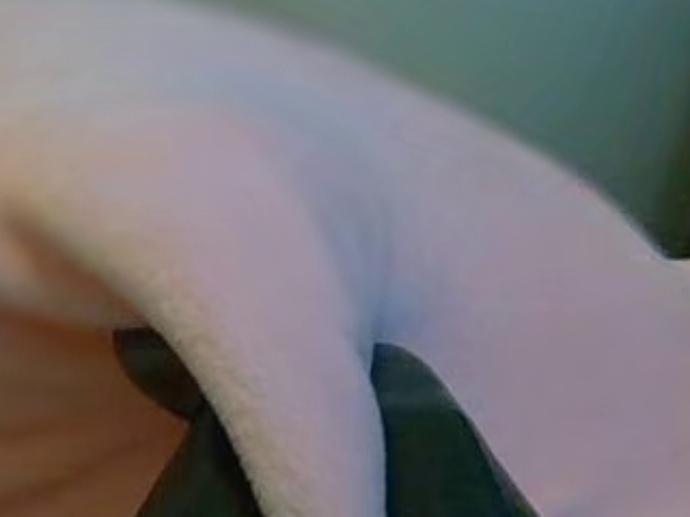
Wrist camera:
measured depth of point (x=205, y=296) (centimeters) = 6.5
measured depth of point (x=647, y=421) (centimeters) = 13.3
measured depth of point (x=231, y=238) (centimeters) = 7.2
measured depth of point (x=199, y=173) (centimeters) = 7.8
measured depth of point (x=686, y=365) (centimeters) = 15.1
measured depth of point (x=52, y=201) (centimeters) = 7.6
